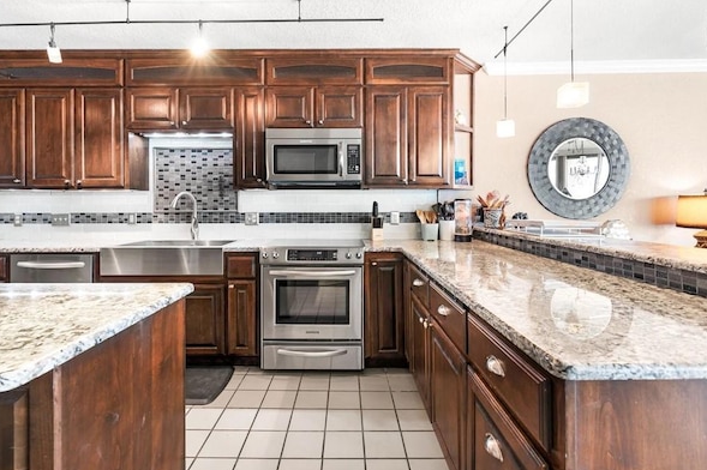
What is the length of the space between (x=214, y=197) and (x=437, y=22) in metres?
2.25

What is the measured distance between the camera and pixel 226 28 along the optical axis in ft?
9.34

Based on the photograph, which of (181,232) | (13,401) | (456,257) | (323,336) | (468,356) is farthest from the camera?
(181,232)

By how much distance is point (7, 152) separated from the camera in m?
3.16

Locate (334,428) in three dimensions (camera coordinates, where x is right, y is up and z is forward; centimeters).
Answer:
(-10, -103, 214)

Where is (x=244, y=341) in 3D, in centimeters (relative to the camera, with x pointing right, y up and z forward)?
(-80, -77, 292)

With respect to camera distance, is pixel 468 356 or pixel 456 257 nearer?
pixel 468 356

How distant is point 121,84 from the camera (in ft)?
10.4

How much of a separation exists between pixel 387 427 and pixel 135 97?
3039mm

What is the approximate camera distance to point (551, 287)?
144 centimetres

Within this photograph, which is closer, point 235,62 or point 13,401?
point 13,401

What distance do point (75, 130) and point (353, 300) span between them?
8.49 ft

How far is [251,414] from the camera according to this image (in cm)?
230

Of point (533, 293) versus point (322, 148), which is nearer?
point (533, 293)

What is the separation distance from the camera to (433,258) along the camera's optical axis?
225 centimetres

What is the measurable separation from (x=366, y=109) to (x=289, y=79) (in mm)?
657

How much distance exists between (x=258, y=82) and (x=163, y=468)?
2.77 metres

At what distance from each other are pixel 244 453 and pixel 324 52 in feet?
9.24

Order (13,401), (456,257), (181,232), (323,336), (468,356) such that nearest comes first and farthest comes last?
(13,401) < (468,356) < (456,257) < (323,336) < (181,232)

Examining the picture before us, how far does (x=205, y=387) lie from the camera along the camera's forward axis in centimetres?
260

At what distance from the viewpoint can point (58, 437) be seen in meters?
0.75

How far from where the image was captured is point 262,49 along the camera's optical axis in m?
3.18

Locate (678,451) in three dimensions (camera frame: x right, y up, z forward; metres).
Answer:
(0.57, -0.38, 0.73)
